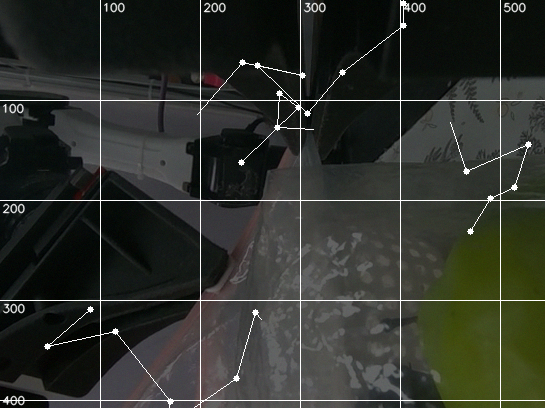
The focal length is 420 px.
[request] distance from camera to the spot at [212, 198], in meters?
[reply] 0.479
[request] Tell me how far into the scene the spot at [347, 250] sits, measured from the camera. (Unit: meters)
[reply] 0.099
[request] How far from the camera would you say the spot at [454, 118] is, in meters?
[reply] 0.251
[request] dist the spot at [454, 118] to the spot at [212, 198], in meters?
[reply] 0.295
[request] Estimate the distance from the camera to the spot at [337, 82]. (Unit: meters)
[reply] 0.080
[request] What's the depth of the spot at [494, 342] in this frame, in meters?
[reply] 0.064
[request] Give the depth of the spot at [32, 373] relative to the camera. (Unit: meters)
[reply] 0.206
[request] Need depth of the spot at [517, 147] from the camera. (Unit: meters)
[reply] 0.198
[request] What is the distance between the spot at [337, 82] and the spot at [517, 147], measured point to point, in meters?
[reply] 0.161
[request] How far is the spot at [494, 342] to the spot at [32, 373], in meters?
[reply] 0.213
